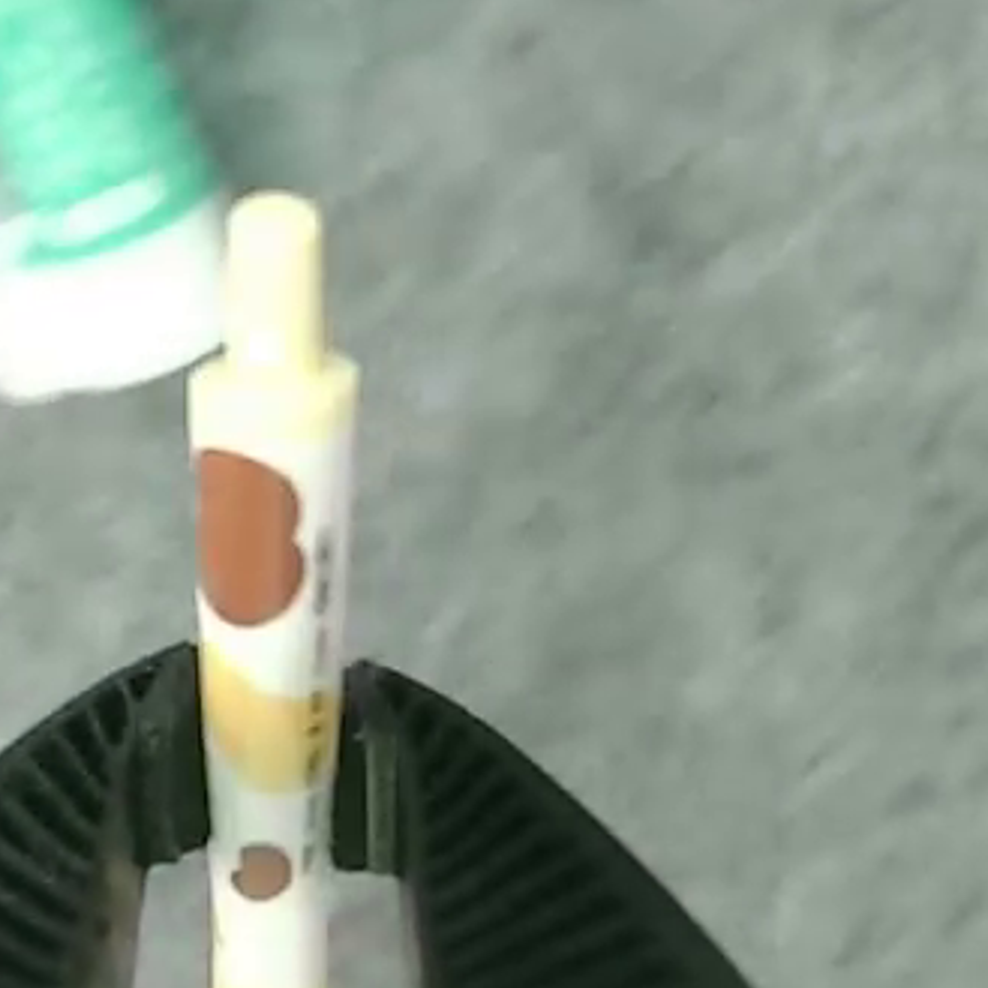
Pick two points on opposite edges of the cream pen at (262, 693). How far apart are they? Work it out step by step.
Real size ≈ 1.2 cm
Opposite edges: (202, 693), (337, 693)
Size in the image = 337 - 202 = 135 px
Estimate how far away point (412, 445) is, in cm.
14.6
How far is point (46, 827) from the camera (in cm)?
10.5
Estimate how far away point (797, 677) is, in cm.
15.6
